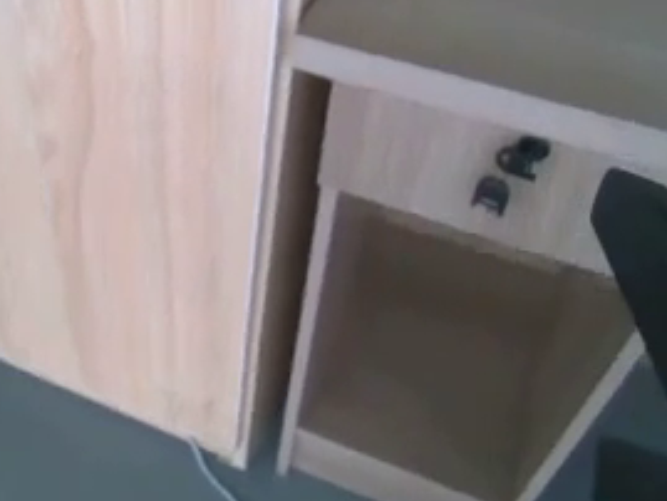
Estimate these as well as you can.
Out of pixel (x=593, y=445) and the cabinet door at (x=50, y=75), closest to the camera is the cabinet door at (x=50, y=75).
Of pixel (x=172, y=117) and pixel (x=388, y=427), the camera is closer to pixel (x=172, y=117).
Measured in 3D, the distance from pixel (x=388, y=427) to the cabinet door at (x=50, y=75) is 22 inches.
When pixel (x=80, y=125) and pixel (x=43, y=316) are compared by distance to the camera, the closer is pixel (x=80, y=125).
